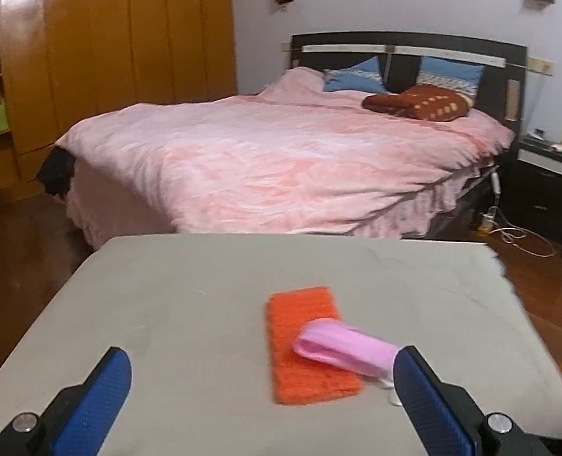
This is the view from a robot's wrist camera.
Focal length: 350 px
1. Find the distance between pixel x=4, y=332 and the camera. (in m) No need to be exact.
1.0 meters
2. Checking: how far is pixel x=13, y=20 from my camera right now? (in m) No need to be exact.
1.8 meters
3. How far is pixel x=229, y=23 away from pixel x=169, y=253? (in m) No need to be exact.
3.6 meters
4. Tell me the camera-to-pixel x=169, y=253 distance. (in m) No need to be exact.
0.5 meters
